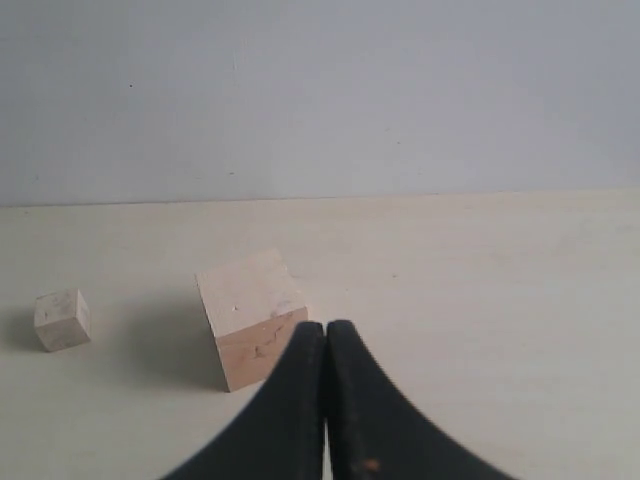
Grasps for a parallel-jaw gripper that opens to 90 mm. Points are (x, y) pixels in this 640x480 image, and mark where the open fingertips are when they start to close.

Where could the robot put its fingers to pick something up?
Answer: [[34, 334], [99, 316]]

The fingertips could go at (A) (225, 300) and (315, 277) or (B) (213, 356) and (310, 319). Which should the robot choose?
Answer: B

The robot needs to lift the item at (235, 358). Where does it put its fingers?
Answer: [[210, 346], [308, 316]]

